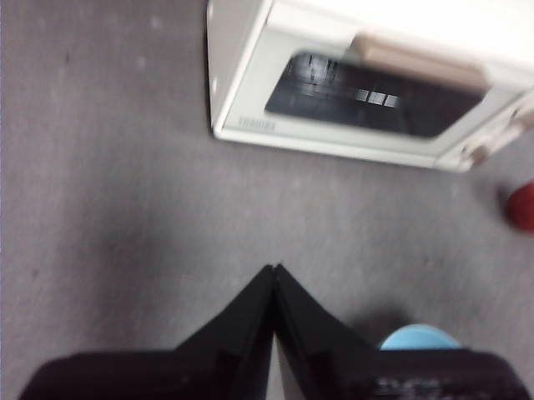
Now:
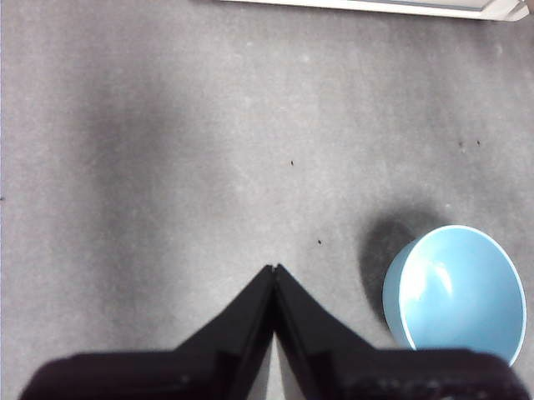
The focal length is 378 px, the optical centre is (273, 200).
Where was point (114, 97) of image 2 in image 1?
[144, 201]
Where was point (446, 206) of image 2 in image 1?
[417, 313]
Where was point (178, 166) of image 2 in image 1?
[186, 257]
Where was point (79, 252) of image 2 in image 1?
[92, 323]
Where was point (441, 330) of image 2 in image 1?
out of view
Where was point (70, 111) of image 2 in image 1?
[108, 208]
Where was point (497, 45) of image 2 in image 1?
[451, 188]
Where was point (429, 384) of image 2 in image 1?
on the gripper
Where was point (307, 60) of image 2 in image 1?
[298, 185]
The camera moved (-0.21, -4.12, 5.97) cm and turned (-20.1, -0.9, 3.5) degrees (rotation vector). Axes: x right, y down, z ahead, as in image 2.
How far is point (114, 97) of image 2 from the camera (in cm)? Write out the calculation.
Same point in image 1: (144, 201)
Lens distortion: small
With the camera's turn undone = (144, 201) rotated by (20.1, 0.9, -3.5) degrees = (139, 72)
Disparity in x = 139 − 114 = 25 px
Pixels from centre = 139 − 273 = -134 px
Depth = (focal length × move right − pixels from centre × move ahead) / disparity = (378 × (-0.21) − (-134) × 5.97) / 25 = (-79.38 − (-799.98)) / 25 = 720.6 / 25 = 28.8 cm
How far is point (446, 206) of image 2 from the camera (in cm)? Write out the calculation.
Same point in image 1: (417, 313)
Lens distortion: small
With the camera's turn undone = (417, 313) rotated by (20.1, 0.9, -3.5) degrees = (421, 169)
Disparity in y = 169 − 206 = -37 px
Pixels from centre = 169 − 200 = -31 px
Depth = (focal length × move down − pixels from centre × move ahead) / disparity = (378 × (-4.12) − (-31) × 5.97) / (-37) = (-1557.36 − (-185.07)) / (-37) = -1372.29 / (-37) = 37.1 cm
